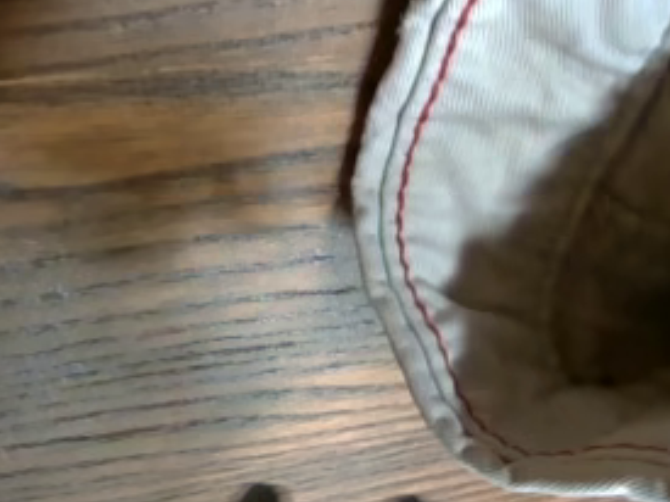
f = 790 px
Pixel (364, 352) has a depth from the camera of 0.132 m.
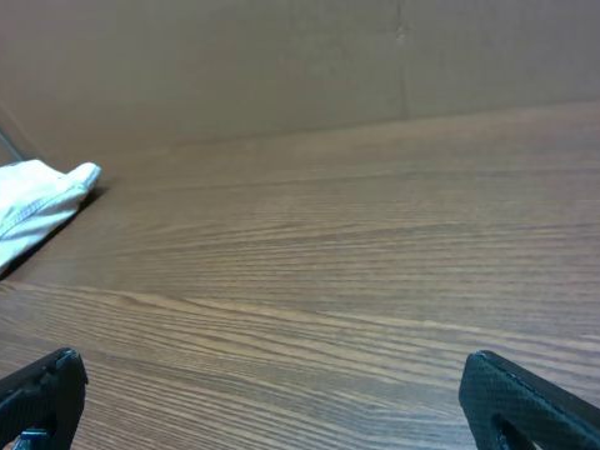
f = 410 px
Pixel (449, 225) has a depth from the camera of 0.385 m.
